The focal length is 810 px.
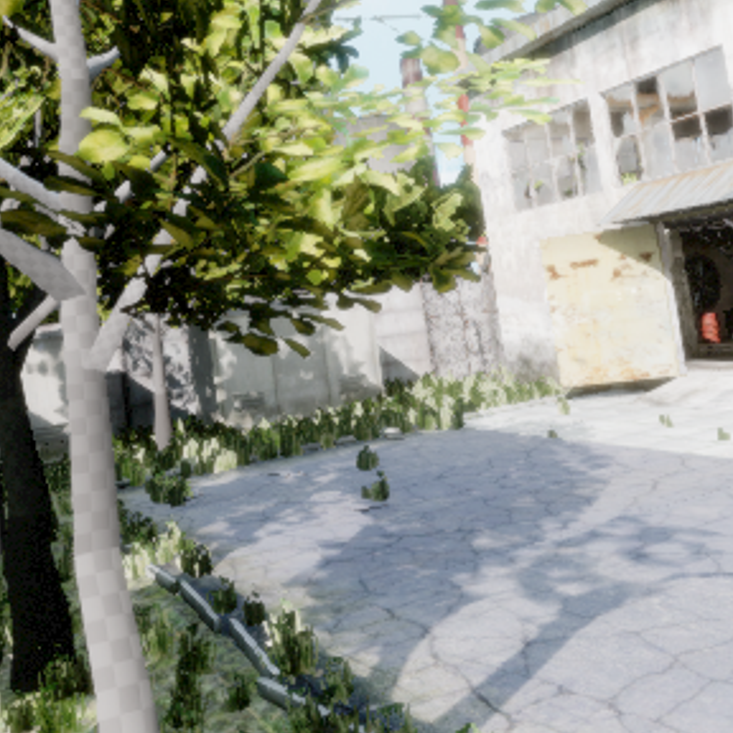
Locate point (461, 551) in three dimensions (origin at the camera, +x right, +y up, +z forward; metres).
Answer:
(1.09, -2.16, 10.49)

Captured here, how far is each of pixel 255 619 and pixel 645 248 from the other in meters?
16.1

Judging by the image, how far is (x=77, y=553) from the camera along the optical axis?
3.47 m

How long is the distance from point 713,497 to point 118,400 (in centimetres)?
1838

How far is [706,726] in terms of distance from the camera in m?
6.16

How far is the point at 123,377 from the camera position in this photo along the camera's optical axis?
83.1 ft

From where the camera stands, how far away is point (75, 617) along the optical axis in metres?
8.81

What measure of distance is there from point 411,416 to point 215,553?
10.2 metres

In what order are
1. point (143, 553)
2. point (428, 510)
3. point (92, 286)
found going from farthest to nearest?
point (428, 510), point (143, 553), point (92, 286)

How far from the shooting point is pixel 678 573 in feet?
29.7

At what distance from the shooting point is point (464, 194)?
114ft

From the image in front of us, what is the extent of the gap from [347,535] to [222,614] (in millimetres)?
2954

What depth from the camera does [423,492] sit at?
1375 cm

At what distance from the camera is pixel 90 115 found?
11.1 ft

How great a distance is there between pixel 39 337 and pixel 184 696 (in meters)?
15.9

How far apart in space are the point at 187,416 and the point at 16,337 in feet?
62.8

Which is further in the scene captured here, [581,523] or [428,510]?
[428,510]

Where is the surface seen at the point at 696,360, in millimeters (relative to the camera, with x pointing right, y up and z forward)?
(9322, 371, 24934)

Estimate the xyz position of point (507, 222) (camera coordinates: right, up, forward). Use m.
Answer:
(4.34, 4.65, 25.98)

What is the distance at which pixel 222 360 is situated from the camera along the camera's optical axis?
75.8 ft

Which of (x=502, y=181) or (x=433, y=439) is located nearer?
(x=433, y=439)

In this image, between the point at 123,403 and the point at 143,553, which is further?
the point at 123,403

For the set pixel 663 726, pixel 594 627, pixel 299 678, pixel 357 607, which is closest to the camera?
pixel 663 726
